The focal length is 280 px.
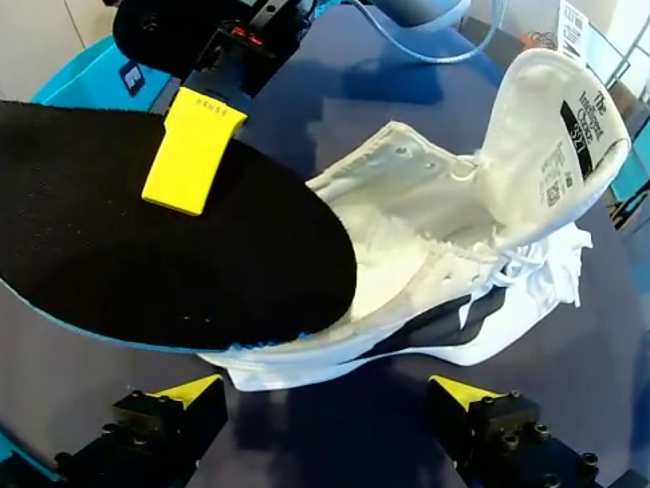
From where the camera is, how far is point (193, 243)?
0.08m

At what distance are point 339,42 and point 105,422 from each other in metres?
0.64

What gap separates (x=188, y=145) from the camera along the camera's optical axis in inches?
3.07

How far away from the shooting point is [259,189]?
99mm

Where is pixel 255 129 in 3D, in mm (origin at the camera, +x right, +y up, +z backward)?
(-78, 131, -298)

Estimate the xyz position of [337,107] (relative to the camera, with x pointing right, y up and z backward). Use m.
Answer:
(0.014, 0.163, -0.311)

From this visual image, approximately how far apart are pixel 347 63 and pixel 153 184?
0.41 m

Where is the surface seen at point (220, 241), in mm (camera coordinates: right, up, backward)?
(-33, 1, -86)

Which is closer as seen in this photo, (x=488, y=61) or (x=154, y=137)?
(x=154, y=137)

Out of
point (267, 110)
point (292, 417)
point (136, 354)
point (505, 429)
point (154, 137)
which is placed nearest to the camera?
point (505, 429)

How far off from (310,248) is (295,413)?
0.12m

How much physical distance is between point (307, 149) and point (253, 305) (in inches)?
8.72

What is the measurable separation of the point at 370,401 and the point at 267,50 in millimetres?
211

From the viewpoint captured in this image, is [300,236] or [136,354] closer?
[300,236]

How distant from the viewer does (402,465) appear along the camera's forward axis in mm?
136

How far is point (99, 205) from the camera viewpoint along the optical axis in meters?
0.07

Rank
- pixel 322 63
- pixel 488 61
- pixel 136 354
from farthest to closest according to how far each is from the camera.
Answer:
pixel 488 61 > pixel 322 63 > pixel 136 354

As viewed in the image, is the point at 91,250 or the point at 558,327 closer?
the point at 91,250

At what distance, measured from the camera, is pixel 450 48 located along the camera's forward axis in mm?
442

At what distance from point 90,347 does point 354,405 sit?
235 millimetres

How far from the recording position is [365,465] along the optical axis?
13.8 centimetres

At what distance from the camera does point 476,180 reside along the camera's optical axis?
117mm

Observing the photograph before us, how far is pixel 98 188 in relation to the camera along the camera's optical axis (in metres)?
0.07
